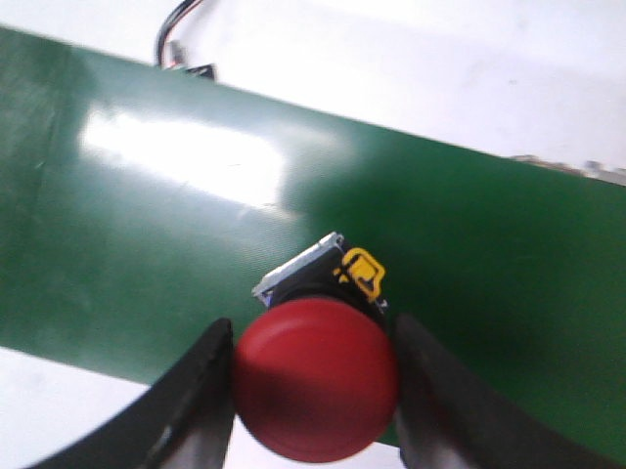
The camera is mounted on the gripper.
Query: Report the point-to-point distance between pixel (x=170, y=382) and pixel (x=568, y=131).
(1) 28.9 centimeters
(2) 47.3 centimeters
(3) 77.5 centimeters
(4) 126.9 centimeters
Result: (1)
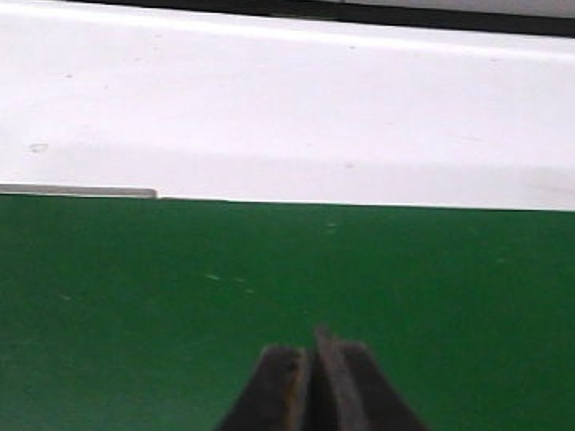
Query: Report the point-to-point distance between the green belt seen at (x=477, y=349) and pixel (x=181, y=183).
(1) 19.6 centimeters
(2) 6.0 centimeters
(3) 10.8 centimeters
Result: (1)
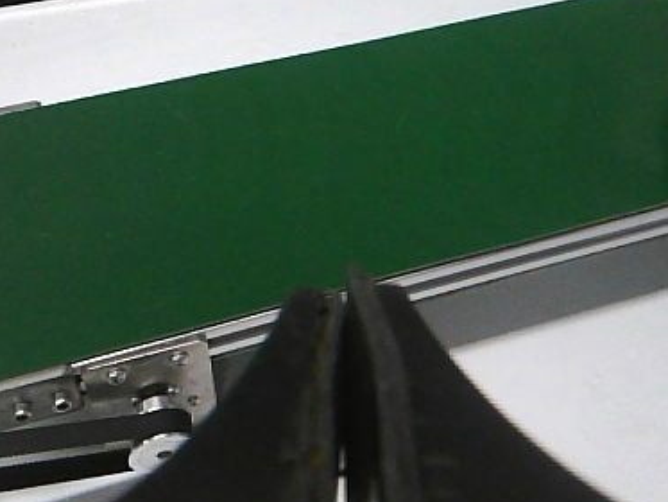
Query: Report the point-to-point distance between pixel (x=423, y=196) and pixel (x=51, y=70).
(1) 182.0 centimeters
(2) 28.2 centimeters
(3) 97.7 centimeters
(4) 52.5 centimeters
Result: (2)
